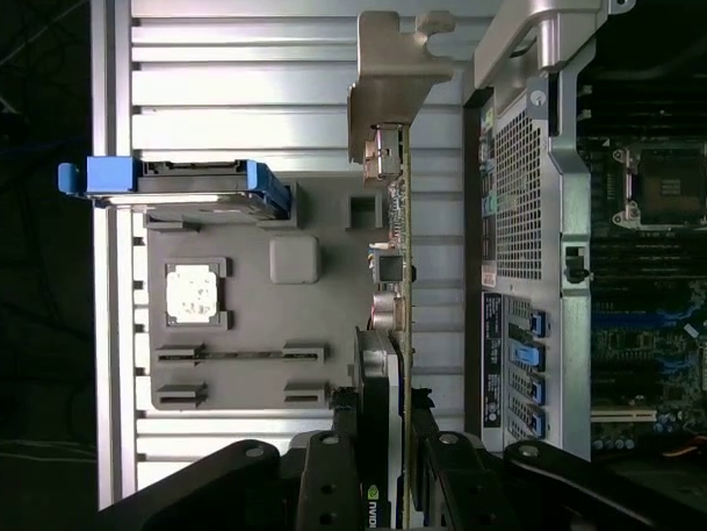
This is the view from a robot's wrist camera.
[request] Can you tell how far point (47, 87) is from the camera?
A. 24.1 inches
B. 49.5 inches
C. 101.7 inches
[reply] B. 49.5 inches
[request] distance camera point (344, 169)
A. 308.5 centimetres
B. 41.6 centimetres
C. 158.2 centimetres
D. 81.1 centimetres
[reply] B. 41.6 centimetres
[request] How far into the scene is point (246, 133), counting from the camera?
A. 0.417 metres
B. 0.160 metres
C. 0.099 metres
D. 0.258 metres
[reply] A. 0.417 metres
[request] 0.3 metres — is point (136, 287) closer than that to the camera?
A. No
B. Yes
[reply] A. No
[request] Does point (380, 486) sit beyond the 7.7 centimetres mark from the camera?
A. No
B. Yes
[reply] B. Yes
